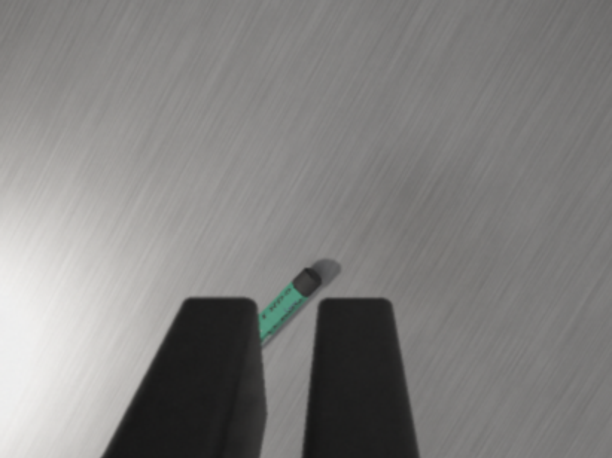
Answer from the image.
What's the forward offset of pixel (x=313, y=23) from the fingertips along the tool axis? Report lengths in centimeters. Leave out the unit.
19.4
